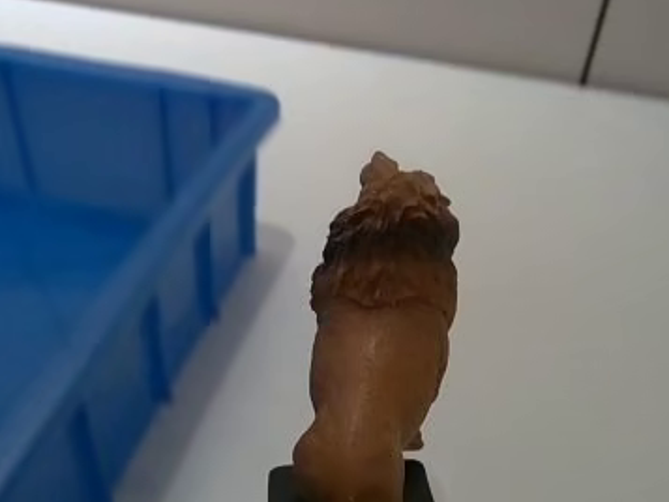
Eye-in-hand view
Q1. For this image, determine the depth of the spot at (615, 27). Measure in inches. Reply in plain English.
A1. The depth of the spot at (615, 27) is 19.8 inches.

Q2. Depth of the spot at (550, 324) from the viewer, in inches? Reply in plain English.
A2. Seen from the camera, the spot at (550, 324) lies at a depth of 12.3 inches.

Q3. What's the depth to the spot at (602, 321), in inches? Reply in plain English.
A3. The spot at (602, 321) lies at roughly 12.5 inches from the camera.

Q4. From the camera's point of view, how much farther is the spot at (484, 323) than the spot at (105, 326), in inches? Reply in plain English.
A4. The camera's distance to the spot at (484, 323) is greater than its distance to the spot at (105, 326) by 4.7 inches.

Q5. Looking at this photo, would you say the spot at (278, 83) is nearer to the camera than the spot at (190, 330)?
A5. No

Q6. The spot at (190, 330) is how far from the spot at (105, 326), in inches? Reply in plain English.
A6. The straight-line distance between the spot at (105, 326) and the spot at (190, 330) is 3.4 inches.

